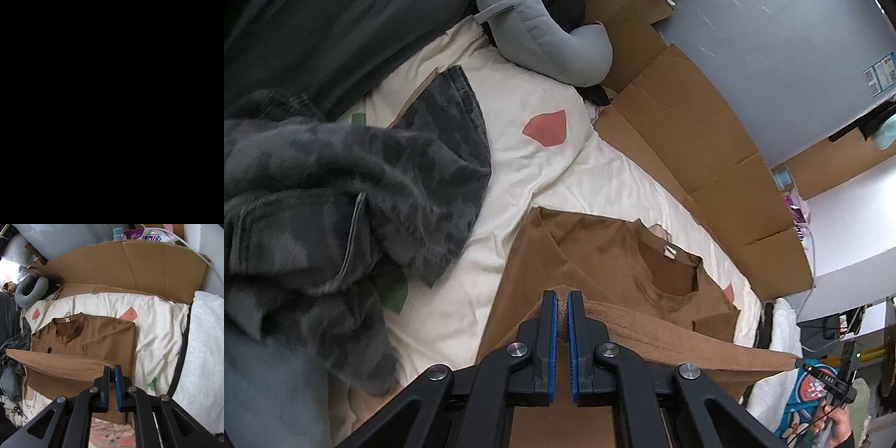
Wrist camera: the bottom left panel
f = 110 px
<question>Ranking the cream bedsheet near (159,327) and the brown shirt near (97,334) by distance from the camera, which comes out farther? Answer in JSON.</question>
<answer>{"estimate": "brown shirt"}</answer>
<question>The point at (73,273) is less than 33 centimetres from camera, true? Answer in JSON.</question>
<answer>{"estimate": false}</answer>
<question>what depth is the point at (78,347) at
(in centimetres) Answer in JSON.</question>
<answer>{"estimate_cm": 38.0}</answer>
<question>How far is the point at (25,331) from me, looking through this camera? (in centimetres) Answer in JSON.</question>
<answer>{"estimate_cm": 51.4}</answer>
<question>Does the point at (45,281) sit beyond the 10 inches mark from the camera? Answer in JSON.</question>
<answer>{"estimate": true}</answer>
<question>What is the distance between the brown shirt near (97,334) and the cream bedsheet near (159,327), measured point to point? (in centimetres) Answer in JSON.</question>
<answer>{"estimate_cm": 21.2}</answer>
